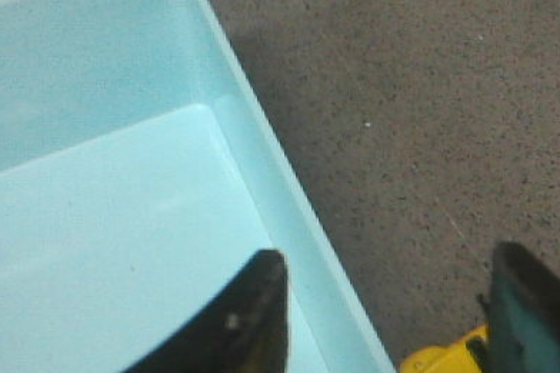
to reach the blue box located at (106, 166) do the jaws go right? no
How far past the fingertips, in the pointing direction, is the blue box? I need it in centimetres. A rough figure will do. 26 centimeters along the approach axis.
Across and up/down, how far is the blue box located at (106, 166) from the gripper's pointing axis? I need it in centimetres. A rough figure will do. It's 15 centimeters left and 8 centimeters down.
